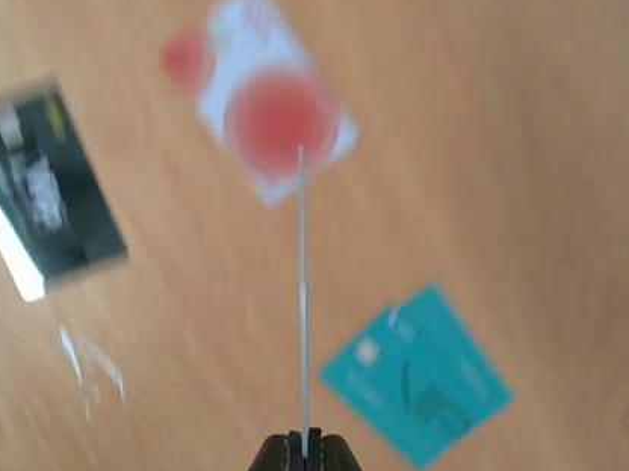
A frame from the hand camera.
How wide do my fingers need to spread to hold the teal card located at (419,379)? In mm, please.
approx. 70 mm

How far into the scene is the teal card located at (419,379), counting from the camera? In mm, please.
approx. 315 mm

